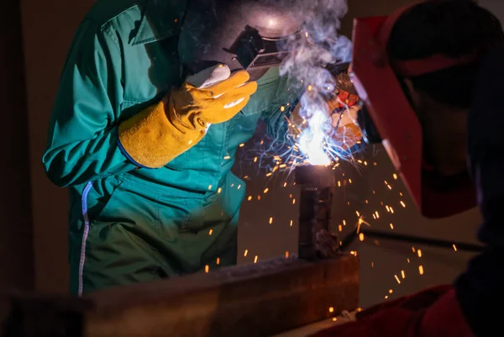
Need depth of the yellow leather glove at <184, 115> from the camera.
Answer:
About 1.559 meters.
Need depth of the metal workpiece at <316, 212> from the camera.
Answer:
About 1.479 meters.
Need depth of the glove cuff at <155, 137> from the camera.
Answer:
About 1.562 meters.
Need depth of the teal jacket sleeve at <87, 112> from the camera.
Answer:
About 1.539 meters.
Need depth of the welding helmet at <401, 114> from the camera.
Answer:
About 1.232 meters.
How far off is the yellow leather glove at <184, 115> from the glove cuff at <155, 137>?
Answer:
About 0.073 meters.
